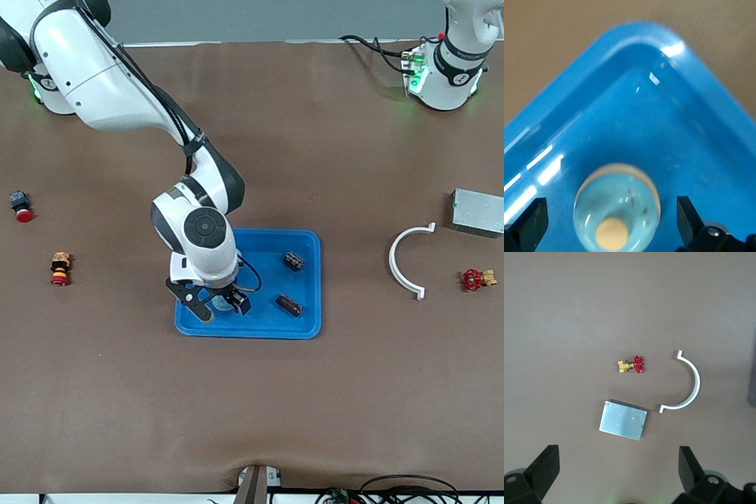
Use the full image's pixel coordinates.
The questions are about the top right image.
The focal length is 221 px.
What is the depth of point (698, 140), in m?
0.169
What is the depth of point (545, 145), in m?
0.171
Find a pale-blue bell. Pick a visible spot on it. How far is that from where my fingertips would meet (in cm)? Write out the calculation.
Where the fingertips would meet: at (611, 201), depth ~ 16.4 cm
Pale-blue bell: at (616, 211), depth ~ 13.9 cm
Forward = object depth - fingertip depth = 13.9 - 16.4 = -2.5 cm
Right of the fingertips ~ 0.5 cm
Down from the fingertips ~ -0.2 cm
Total distance = sqrt(forward**2 + right**2 + down**2) = sqrt((-2.5)**2 + 0.5**2 + (-0.2)**2) = 2.6 cm
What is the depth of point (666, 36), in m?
0.137
